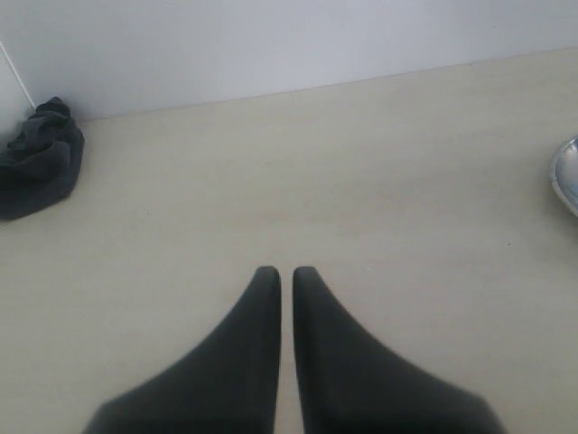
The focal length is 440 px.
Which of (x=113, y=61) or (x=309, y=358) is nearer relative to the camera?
(x=309, y=358)

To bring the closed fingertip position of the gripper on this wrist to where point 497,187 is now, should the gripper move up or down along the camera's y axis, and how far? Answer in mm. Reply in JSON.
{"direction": "up", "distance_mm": 40}

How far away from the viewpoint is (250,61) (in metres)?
0.616

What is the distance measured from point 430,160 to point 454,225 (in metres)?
0.103

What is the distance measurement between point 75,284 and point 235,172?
193mm

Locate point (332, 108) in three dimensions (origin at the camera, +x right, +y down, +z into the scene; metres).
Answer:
(0.060, -0.115, 0.582)

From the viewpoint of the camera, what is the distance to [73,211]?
0.477 metres

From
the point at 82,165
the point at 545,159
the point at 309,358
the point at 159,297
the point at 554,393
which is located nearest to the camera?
the point at 309,358

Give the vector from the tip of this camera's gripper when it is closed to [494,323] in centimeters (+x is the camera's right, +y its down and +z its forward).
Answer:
(13.2, 5.0, 17.1)

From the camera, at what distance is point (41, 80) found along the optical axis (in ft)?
2.084

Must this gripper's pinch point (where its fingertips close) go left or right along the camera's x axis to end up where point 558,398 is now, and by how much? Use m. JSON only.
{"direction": "right", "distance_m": 0.148}

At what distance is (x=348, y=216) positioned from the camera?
39.9 centimetres

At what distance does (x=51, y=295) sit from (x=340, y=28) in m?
0.455

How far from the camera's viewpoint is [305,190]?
44.3cm

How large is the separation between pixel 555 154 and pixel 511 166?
38mm

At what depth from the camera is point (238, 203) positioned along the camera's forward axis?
441 mm

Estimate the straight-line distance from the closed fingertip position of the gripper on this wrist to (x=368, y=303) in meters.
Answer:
0.211

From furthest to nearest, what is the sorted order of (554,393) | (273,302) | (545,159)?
(545,159) > (554,393) > (273,302)

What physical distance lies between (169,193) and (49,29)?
0.306m

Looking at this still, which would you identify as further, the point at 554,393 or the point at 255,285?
the point at 554,393

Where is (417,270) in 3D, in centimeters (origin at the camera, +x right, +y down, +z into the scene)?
(9.8, 5.6, 33.6)

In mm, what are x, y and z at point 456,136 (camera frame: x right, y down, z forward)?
(183, -66, 483)

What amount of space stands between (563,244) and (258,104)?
417 millimetres

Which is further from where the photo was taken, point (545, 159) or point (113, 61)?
point (113, 61)

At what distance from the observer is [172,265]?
38.3 centimetres

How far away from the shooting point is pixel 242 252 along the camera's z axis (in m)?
0.382

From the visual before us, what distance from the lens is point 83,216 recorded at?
464 millimetres
